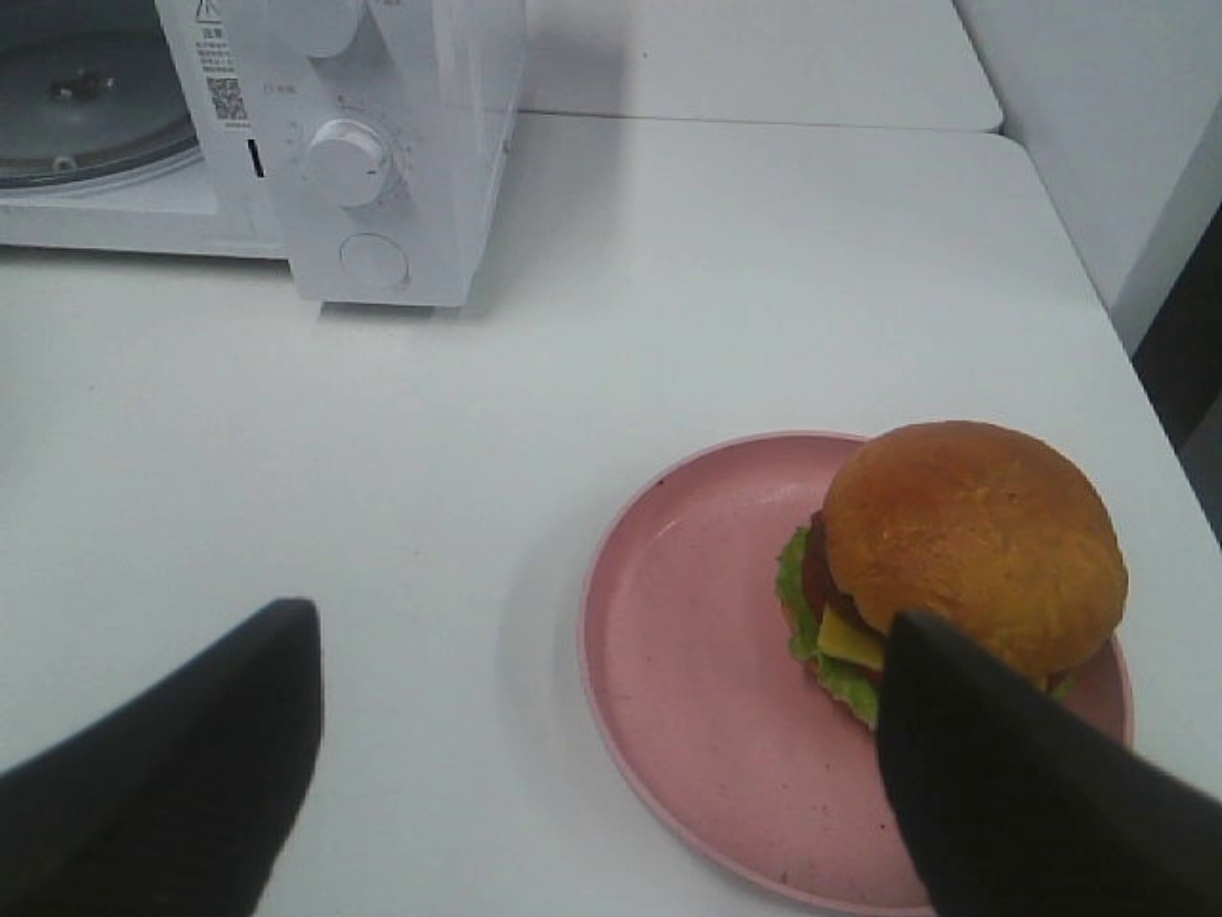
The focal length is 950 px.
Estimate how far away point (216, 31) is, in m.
0.400
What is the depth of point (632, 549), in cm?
40.2
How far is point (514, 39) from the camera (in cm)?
61.2
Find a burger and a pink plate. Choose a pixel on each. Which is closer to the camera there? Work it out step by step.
Burger: at (965, 545), depth ≈ 30.8 cm
Pink plate: at (688, 652), depth ≈ 37.7 cm
Depths: 30.8 < 37.7
Answer: burger
